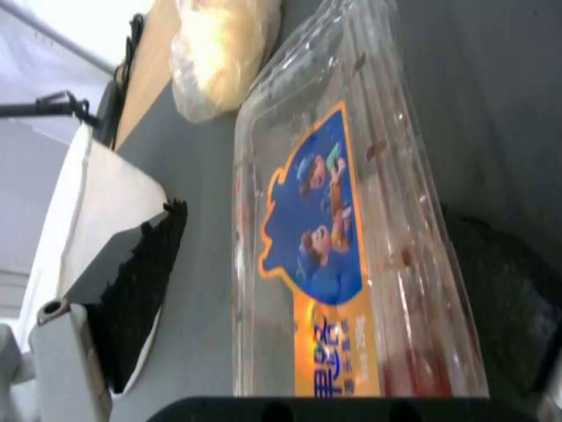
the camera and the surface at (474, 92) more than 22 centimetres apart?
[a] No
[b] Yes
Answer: [a]
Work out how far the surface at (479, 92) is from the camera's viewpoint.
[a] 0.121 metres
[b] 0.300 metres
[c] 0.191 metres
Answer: [a]
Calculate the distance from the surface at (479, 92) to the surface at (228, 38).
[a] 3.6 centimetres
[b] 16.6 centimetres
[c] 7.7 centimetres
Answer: [b]
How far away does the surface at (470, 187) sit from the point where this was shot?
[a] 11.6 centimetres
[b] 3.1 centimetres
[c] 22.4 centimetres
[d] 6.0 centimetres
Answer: [a]
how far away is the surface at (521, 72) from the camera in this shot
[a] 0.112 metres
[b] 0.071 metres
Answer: [a]
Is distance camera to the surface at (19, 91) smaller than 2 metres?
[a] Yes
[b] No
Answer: [a]
